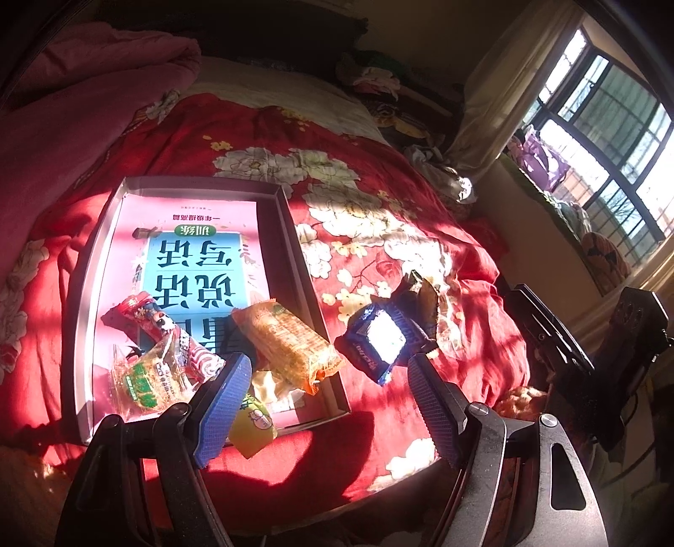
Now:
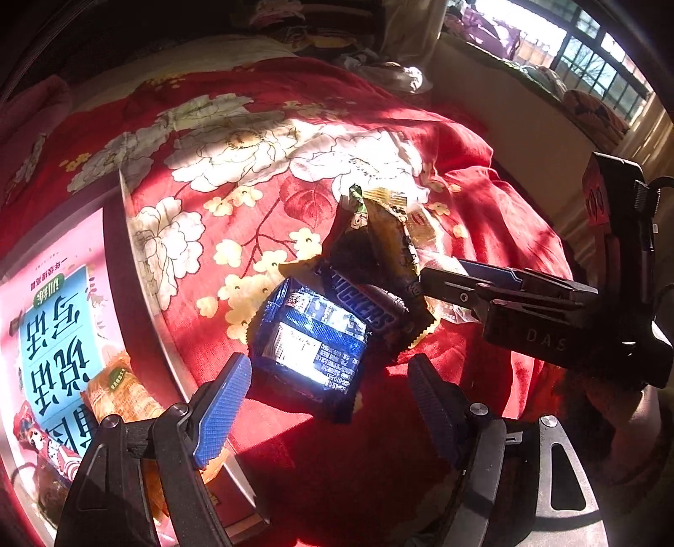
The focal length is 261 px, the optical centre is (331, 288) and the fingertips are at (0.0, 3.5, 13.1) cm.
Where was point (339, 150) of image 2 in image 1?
[410, 245]
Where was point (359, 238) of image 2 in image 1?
[411, 297]
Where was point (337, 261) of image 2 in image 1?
[398, 304]
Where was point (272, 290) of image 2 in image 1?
[364, 306]
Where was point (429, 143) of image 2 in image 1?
[459, 258]
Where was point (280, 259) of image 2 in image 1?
[371, 292]
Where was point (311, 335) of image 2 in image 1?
[383, 332]
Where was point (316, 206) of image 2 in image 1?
[392, 273]
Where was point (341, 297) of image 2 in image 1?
[397, 322]
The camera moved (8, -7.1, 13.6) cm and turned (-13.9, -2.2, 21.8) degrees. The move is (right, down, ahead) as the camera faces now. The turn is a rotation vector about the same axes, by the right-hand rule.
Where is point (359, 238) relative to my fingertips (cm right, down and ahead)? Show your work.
In image 1: (411, 297)
Lens distortion: too large to triangulate
Depth by eye ≈ 18.0 cm
Right of the camera = (x − centre x) × depth / focal length = (359 − 331) × 18.0 / 261 = 1.9 cm
Down from the camera = (y − centre y) × depth / focal length = (238 − 288) × 18.0 / 261 = -3.4 cm
Offset = (right, down, depth) − fingertips = (1.9, -3.4, 18.0) − (0.0, 3.5, 13.1) = (1.9, -6.9, 4.9) cm
Is that point where the fingertips would close? no
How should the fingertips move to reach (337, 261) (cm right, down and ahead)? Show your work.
In image 1: (398, 304)
Lens distortion: small
With the camera's turn undone = (398, 304) rotated by (13.9, 2.2, -21.8) degrees = (400, 212)
Parallax in x = 400 − 337 = 63 px
Pixels from centre = 400 − 331 = 69 px
Depth = (focal length × move right − pixels from centre × move ahead) / parallax = (261 × 8 − 69 × 13.6) / 63 = (2088 − 938.4) / 63 = 1149.6 / 63 = 18.2 cm
Right of the camera = (x − centre x) × depth / focal length = (337 − 331) × 18.2 / 261 = 0.4 cm
Down from the camera = (y − centre y) × depth / focal length = (261 − 288) × 18.2 / 261 = -1.9 cm
Offset = (right, down, depth) − fingertips = (0.4, -1.9, 18.2) − (0.0, 3.5, 13.1) = (0.4, -5.4, 5.1) cm
Is that point where the fingertips would close? no
